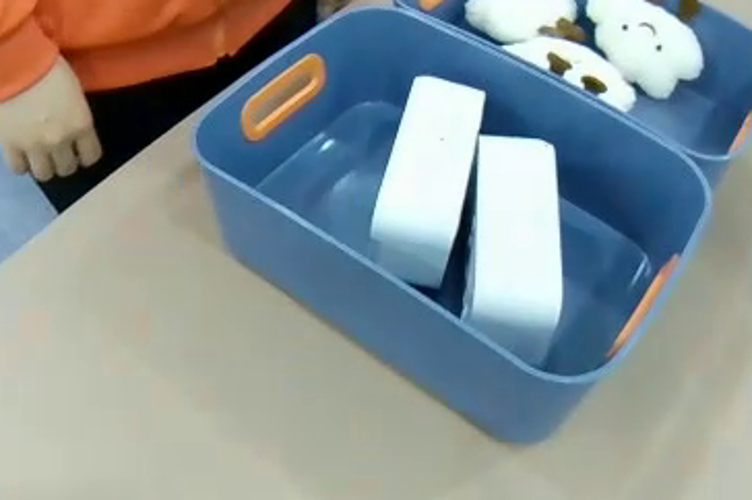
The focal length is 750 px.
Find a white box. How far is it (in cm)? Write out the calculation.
Position in the image: (428, 176)
Endpoints: (387, 170), (466, 192)
Apparent span = sqrt((466 - 387)^2 + (192 - 170)^2) = 82 px
Physical span: about 4.8 cm
Depth = focal length * physical span / apparent span = 750 * 4.8 / 82 = 43.9 cm
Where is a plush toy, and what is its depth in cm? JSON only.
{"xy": [519, 7], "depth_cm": 54.1}
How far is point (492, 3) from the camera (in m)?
0.549
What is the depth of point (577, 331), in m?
0.451
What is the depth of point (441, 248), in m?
0.416
